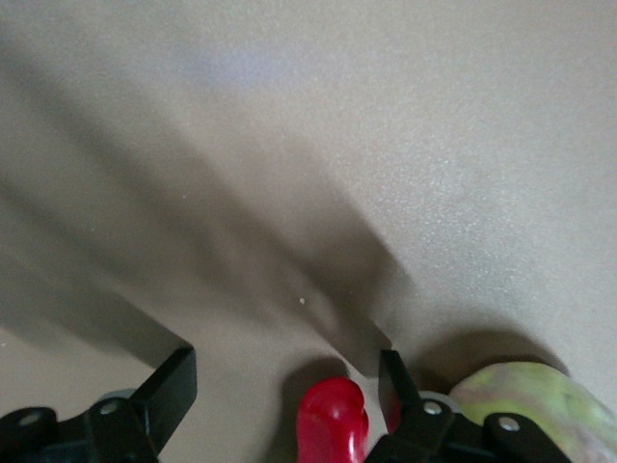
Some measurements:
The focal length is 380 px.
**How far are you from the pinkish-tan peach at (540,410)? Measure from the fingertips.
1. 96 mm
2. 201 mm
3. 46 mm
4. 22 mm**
1. 96 mm

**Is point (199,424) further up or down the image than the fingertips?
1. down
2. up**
1. down

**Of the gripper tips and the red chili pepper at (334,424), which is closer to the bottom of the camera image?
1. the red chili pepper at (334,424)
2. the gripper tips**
1. the red chili pepper at (334,424)

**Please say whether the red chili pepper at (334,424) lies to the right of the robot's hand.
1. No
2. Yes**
2. Yes

